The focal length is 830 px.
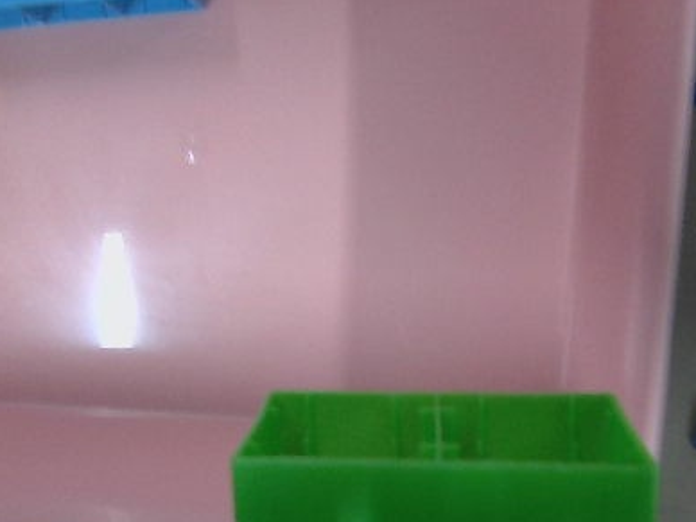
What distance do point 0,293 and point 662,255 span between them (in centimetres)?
26.2

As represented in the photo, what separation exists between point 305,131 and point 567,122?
4.02 inches

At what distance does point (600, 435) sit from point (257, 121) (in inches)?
8.92

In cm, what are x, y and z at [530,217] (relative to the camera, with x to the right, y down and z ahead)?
(7.2, -1.7, 33.1)

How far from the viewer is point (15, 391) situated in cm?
35.6

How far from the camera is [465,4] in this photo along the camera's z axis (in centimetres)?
32.4

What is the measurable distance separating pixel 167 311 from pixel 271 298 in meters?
0.044

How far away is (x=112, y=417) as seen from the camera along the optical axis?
34.8 centimetres

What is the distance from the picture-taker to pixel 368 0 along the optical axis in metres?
0.326

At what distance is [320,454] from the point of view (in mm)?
146

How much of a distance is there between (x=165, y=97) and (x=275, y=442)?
22.5 cm

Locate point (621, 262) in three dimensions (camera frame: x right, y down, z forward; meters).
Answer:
(0.089, 0.001, 0.271)

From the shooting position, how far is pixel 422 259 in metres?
0.336

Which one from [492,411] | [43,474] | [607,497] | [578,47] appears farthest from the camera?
[578,47]

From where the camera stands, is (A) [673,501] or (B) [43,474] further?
(A) [673,501]

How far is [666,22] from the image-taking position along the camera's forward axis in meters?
0.240

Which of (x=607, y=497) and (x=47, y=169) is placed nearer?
(x=607, y=497)

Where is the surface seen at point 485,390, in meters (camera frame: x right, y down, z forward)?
(0.057, 0.053, 0.340)

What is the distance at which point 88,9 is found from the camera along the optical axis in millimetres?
328

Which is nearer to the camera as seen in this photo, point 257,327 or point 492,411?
point 492,411

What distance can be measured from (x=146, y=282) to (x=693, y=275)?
222 millimetres

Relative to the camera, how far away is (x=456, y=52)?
32.6 centimetres

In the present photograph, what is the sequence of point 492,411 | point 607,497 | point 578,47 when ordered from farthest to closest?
point 578,47, point 492,411, point 607,497
